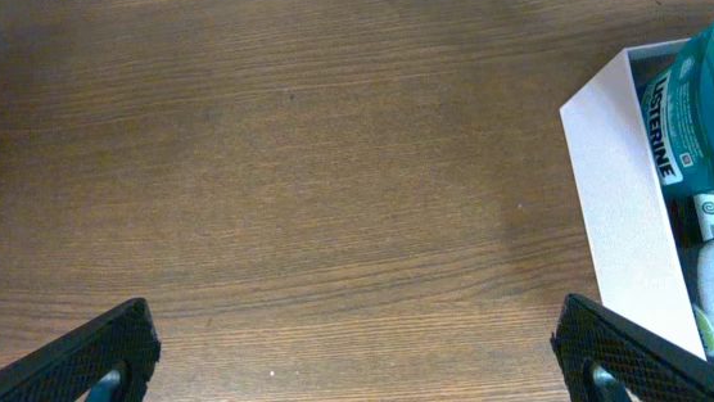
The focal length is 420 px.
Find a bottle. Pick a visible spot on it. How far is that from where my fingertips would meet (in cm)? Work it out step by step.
Where the fingertips would meet: at (355, 319), depth ≈ 9.5 cm
Bottle: at (705, 100), depth ≈ 18.0 cm
Forward = object depth - fingertip depth = 18.0 - 9.5 = 8.5 cm
Right of the fingertips ≈ 15.2 cm
Down from the fingertips ≈ -6.5 cm
Total distance = √(forward² + right² + down²) = √(8.5² + 15.2² + (-6.5)²) = 18.6 cm
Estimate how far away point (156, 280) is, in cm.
31.9
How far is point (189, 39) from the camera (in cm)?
36.0
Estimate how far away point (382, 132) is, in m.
0.323
